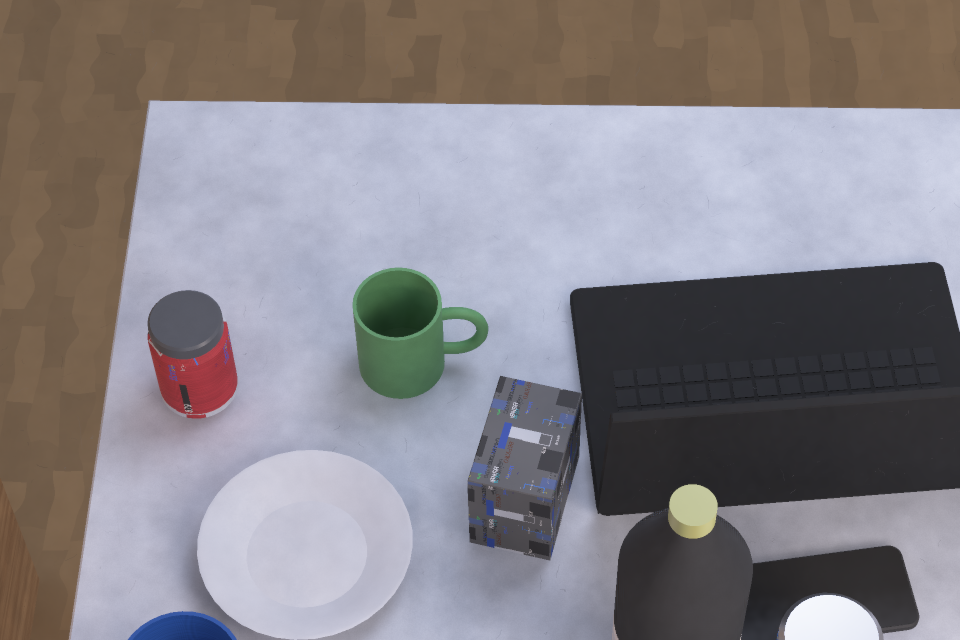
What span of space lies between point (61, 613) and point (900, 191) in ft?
4.31

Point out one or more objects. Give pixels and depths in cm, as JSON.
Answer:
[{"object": "jar", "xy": [192, 354], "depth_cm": 167.9}, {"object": "laptop", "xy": [767, 362], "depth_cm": 176.4}]

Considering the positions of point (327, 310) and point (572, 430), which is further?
point (327, 310)

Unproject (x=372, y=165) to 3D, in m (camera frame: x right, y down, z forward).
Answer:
(-0.095, -0.136, 1.904)

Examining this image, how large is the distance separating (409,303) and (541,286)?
125 mm

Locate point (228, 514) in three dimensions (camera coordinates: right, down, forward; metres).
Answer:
(-0.196, 0.152, 1.687)

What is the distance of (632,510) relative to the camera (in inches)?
66.55

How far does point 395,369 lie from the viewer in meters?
1.73

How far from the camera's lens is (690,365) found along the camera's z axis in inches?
69.42

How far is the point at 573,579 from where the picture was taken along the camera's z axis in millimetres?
1667

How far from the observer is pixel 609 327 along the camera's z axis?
1787 mm

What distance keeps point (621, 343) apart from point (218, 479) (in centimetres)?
34.7

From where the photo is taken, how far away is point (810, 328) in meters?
1.78

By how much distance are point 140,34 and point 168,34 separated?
43 millimetres

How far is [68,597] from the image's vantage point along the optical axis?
272.9cm

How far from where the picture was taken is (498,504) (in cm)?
162.6

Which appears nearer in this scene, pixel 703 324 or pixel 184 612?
pixel 184 612
